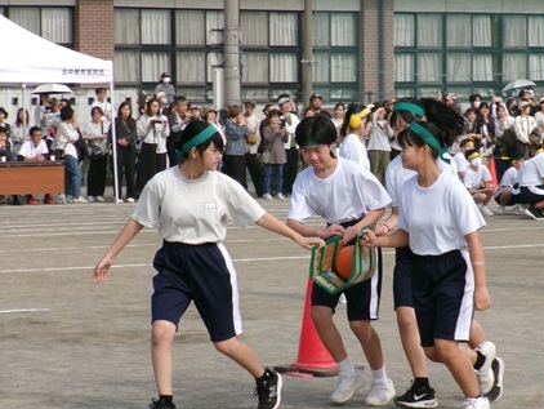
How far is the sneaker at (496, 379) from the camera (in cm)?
1288.0
